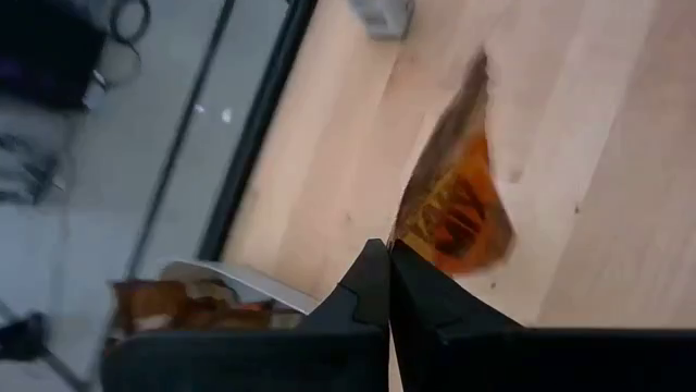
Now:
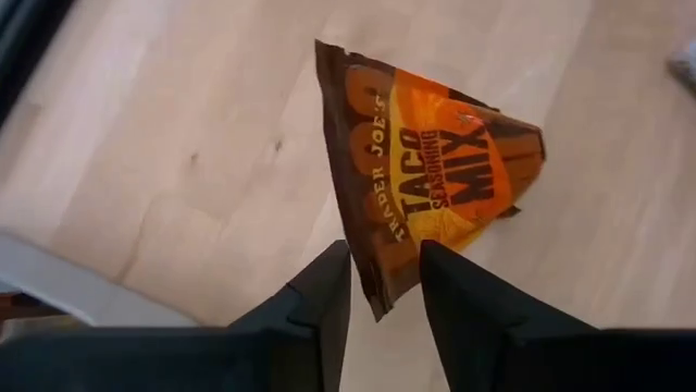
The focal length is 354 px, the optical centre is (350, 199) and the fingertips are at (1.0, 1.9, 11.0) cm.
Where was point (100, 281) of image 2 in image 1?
[301, 294]
